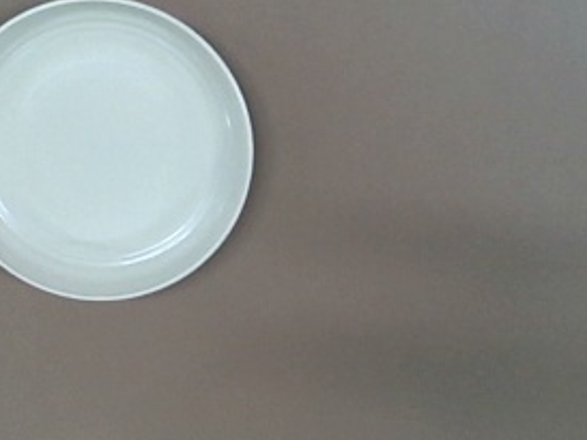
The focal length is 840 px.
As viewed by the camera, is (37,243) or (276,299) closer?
(37,243)

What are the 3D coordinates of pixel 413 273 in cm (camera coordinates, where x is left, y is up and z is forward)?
(-8.2, -3.7, 59.6)

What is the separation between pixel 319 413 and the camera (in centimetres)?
61.8

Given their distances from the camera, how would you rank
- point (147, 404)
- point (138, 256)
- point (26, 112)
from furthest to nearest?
point (147, 404) > point (138, 256) > point (26, 112)

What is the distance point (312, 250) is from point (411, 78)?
133mm

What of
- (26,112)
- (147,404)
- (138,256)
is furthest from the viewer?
(147,404)

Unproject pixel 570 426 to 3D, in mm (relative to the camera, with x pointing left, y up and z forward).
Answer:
(-202, -152, 644)

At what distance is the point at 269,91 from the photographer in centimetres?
54.9

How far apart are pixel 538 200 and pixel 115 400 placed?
0.329m

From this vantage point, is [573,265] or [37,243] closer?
[37,243]

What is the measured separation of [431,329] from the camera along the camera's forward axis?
0.609 metres

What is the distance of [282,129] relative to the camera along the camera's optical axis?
55.7 cm

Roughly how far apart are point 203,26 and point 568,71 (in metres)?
0.243

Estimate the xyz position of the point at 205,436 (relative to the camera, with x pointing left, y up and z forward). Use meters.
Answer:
(0.066, -0.160, 0.612)

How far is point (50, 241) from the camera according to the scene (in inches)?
21.69

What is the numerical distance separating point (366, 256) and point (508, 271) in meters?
0.101

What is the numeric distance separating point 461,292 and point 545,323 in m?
0.066

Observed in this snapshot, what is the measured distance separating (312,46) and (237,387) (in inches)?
9.75

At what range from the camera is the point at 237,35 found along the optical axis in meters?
0.536

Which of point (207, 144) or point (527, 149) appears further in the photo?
point (527, 149)

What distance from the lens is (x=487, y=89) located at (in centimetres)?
56.7

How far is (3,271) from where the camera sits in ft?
1.838

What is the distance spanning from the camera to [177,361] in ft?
1.947
